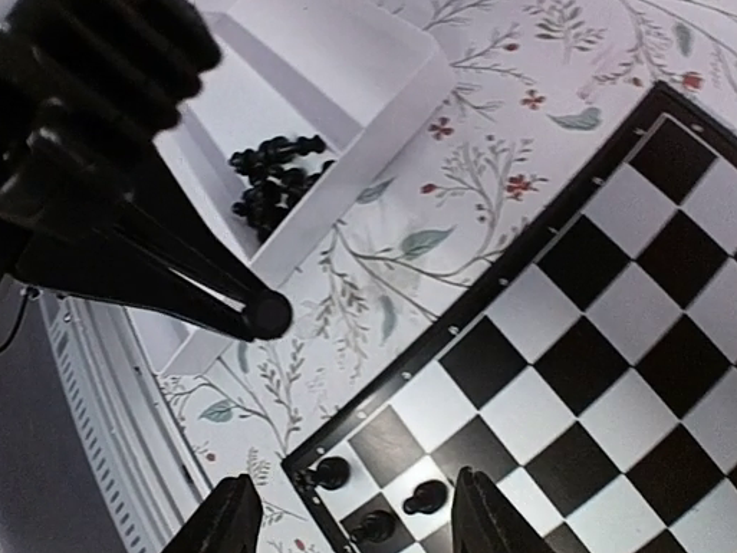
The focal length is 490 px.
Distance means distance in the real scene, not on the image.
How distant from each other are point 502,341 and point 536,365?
1.9 centimetres

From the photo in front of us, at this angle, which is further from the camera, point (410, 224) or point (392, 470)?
point (410, 224)

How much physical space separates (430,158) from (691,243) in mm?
145

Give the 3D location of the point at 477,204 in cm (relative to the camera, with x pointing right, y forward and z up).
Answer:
(5.6, 24.7, 3.7)

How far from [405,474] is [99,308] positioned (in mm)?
327

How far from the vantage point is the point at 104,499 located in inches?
13.97

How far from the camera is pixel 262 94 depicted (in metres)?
0.342

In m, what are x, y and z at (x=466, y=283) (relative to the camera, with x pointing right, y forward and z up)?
(0.049, 0.242, -0.004)

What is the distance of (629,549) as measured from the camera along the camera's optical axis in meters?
0.164

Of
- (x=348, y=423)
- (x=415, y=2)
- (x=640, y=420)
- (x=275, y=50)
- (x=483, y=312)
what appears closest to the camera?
(x=640, y=420)

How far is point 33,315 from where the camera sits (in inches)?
18.88

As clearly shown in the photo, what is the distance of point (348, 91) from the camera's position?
301mm

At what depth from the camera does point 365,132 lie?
245mm

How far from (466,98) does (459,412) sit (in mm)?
168

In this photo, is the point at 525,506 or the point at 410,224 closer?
the point at 525,506

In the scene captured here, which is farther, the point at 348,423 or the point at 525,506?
the point at 348,423

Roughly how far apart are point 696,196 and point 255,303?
7.23 inches

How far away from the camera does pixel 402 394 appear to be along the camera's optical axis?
23.0 centimetres

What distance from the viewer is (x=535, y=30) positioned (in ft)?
0.804

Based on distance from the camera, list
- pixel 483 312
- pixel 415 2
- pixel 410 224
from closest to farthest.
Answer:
pixel 483 312
pixel 410 224
pixel 415 2

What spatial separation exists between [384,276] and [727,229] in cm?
17.4

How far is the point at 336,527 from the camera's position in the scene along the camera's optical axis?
0.233 metres

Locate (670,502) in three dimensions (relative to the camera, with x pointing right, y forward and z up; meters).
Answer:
(0.123, 0.161, -0.093)
